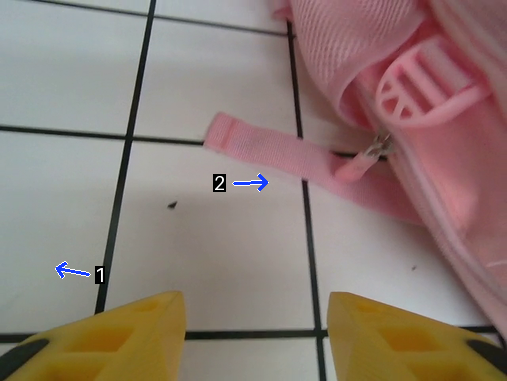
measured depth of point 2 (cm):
17.6
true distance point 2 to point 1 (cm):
10.9
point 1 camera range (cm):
14.0
